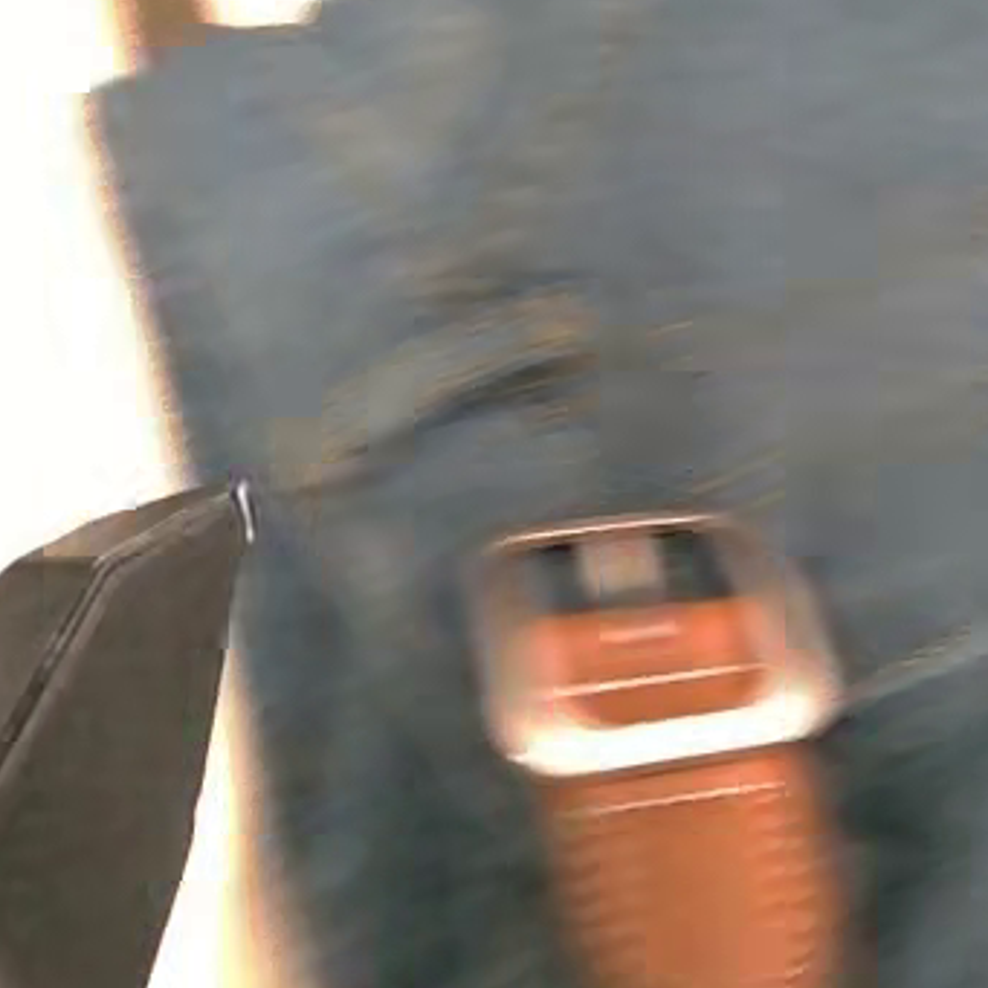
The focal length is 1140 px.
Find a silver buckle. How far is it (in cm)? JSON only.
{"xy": [531, 722], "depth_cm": 14.7}
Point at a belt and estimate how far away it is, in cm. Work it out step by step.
Position in the image: (662, 670)
Opposite edges: (545, 837), (828, 806)
Apparent size = sqrt((828 - 545)^2 + (837 - 806)^2) = 285 px
Real size: about 3.9 cm
Distance = focal length * real size / apparent size = 1140 * 3.9 / 285 = 15.6 cm
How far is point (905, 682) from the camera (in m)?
0.161
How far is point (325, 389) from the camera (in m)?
0.191
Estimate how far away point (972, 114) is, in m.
0.216
